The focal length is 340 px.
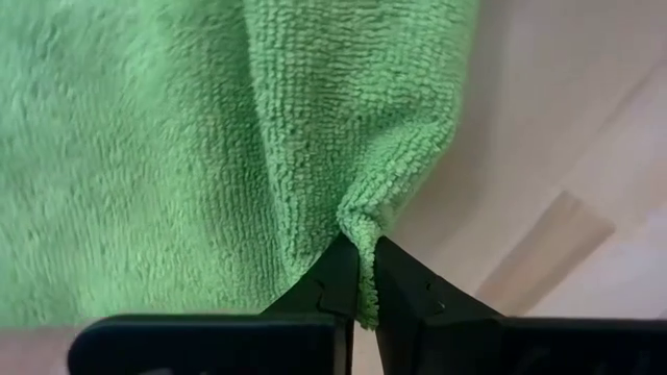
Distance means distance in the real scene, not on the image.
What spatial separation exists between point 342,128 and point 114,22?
6.8 centimetres

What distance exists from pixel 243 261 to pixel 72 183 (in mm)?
57

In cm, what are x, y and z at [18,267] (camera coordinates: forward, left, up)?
(10.6, 10.0, -2.4)

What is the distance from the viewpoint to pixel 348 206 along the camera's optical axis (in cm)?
9.5

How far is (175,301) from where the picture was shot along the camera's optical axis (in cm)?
11.3

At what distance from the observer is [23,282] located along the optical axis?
10.7 cm

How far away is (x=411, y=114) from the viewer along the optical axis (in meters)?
0.093

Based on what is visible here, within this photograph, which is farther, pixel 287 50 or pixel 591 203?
pixel 591 203

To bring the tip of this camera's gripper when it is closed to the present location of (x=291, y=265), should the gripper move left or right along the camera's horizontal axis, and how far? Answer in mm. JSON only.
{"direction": "left", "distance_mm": 24}

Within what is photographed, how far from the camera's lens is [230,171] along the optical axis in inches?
4.00

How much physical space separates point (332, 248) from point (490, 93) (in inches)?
2.61

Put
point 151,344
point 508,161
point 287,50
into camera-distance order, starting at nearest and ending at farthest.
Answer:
point 151,344 < point 287,50 < point 508,161

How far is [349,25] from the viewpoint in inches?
3.49

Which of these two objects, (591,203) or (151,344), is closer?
(151,344)

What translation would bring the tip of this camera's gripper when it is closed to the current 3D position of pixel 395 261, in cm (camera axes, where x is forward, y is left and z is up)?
(-2.8, -0.4, 0.2)

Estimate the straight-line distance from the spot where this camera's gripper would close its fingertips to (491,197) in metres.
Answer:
0.045

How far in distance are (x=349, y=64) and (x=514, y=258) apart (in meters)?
0.087

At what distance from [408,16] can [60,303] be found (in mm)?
141

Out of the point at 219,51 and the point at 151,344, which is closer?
the point at 151,344

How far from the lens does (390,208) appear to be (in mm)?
94

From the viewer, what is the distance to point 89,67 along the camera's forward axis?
9.4cm

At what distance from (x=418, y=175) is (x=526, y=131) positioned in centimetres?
4.0

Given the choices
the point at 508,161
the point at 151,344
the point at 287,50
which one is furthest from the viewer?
the point at 508,161

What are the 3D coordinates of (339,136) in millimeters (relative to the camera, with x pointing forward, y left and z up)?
(96, -1, 15)

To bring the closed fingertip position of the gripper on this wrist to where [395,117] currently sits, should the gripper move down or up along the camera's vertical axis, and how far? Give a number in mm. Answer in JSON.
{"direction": "up", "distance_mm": 39}

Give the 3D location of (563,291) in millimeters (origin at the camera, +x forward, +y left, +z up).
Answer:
(123, -83, -37)

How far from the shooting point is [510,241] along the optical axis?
0.116 m
